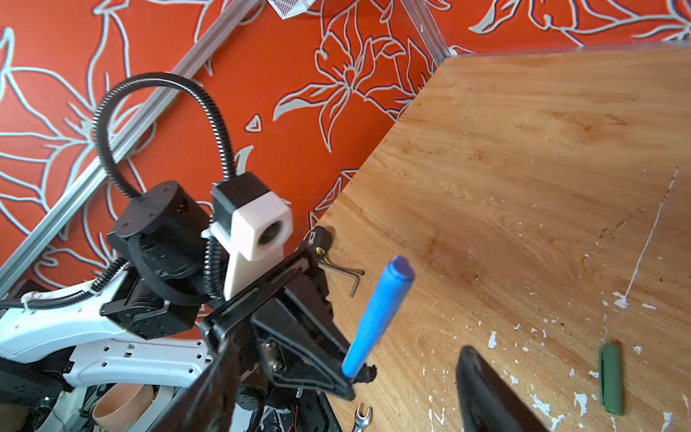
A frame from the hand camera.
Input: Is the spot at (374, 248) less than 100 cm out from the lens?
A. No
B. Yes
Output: B
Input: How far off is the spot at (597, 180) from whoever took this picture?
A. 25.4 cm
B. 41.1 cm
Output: B
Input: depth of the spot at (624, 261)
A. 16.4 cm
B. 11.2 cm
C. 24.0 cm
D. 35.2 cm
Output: D
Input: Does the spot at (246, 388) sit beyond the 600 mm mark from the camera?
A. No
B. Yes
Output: A
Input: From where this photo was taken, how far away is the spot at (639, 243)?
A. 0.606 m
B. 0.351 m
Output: B
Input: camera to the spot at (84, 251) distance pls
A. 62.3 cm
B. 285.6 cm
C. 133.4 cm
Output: A
